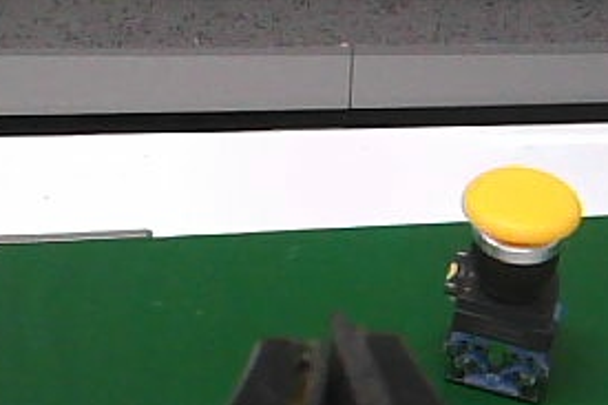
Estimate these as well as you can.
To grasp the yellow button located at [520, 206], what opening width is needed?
About 37 mm.
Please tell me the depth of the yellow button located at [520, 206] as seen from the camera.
About 352 mm.
